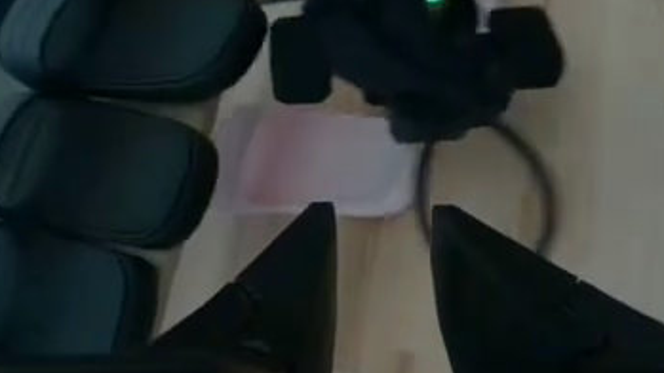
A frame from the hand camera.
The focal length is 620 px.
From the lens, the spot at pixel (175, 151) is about 389 millimetres away.
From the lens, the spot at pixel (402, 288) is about 474 millimetres away.
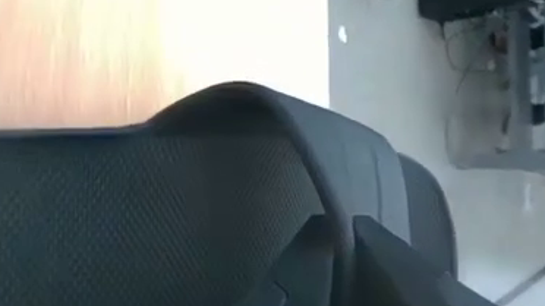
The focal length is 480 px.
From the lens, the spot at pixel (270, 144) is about 139 millimetres away.
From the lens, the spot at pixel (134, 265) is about 122 millimetres away.
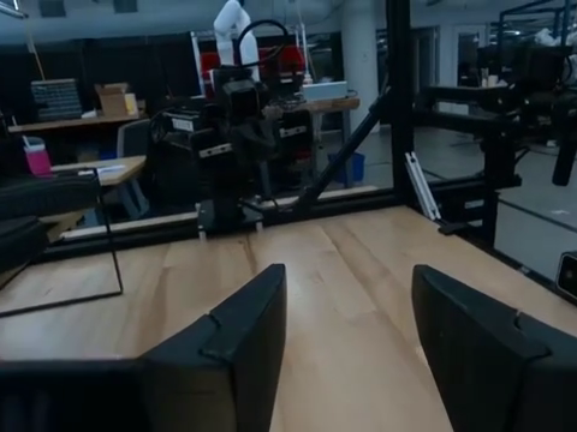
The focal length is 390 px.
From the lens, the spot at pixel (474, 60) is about 4298 millimetres away.
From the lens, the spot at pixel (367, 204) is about 813 millimetres away.
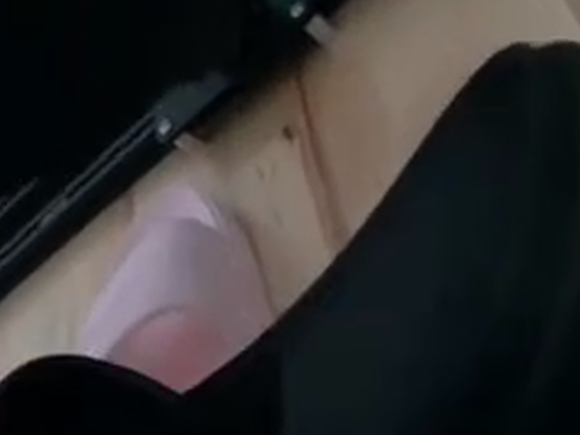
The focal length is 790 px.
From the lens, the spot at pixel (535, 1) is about 340 millimetres away.
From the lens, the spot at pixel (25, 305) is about 557 millimetres away.
